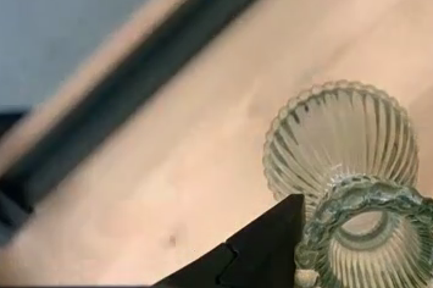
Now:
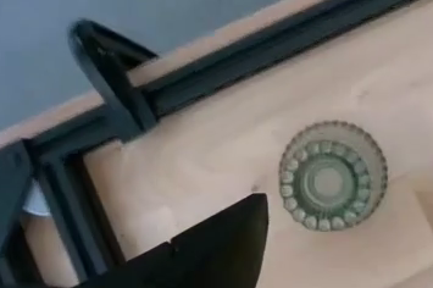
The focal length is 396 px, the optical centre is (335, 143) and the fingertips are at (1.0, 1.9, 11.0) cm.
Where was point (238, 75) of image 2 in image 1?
[113, 124]
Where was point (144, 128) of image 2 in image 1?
[16, 224]
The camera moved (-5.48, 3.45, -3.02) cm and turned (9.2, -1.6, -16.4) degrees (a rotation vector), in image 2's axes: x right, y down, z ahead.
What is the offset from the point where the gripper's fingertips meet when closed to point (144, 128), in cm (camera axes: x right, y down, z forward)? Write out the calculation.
In image 1: (16, 224)
Lens distortion: small
Corrected for the turn = (16, 224) rotated by (-9.2, 1.6, 16.4) degrees = (7, 195)
Parallax in x = 7 - 144 = -137 px
Pixels from centre = 7 - 335 = -328 px
Depth = (focal length * move right - pixels from centre * move ahead) / parallax = (396 * (-5.48) - (-328) * (-3.02)) / (-137) = (-2170.08 - 990.56) / (-137) = -3160.64 / (-137) = 23.1 cm
Right of the camera = (x - centre x) * depth / focal length = (144 - 335) * 23.1 / 396 = -11.1 cm
Down from the camera = (y - centre y) * depth / focal length = (128 - 143) * 23.1 / 396 = -0.9 cm
From the fingertips = (right, down, depth) - fingertips = (-11.1, -0.9, 23.1) - (1.0, 1.9, 11.0) = (-12.1, -2.8, 12.1) cm
Would closing now pinch that exact spot? no
